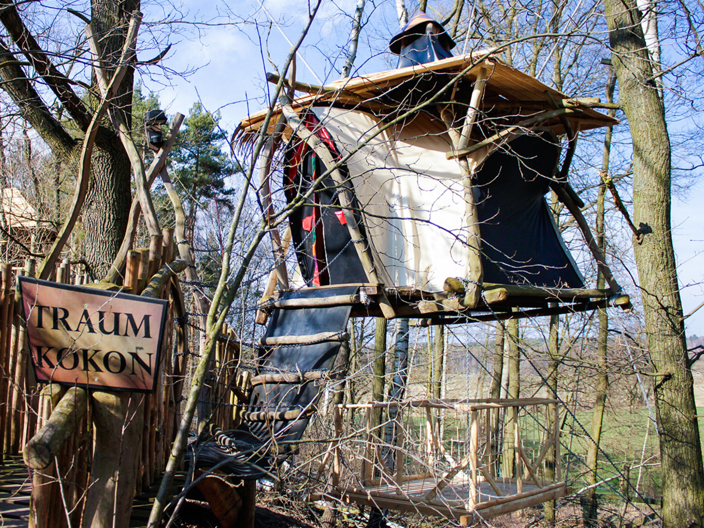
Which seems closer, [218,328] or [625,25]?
[218,328]

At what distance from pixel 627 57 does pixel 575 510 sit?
11896 mm

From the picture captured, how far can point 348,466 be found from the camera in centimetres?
543

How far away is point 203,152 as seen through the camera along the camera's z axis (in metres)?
5.88

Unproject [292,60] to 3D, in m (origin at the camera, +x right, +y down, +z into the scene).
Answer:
(-0.39, -1.35, 3.79)

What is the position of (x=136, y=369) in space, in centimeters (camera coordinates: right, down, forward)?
(-95, 46, 251)

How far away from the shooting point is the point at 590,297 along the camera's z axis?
20.7ft

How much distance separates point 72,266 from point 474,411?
622 cm

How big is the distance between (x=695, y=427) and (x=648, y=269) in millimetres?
1771

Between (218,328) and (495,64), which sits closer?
(218,328)

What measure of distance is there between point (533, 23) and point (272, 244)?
837 cm

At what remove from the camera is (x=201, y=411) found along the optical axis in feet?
18.3

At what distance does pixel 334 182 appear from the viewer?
5.36 meters

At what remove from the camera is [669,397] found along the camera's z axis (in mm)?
6274

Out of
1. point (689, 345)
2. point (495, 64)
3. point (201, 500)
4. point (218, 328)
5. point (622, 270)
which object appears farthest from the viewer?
point (622, 270)

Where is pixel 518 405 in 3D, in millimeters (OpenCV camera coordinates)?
(1720, 1458, 5870)

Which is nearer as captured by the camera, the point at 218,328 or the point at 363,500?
the point at 218,328

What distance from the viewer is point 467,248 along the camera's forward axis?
18.8ft

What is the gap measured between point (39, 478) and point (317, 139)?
3.35 meters

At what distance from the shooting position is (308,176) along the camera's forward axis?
5928 millimetres

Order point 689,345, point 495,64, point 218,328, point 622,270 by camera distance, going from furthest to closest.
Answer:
1. point 622,270
2. point 689,345
3. point 495,64
4. point 218,328

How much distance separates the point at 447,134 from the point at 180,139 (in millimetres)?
9676

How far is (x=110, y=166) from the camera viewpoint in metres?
6.73
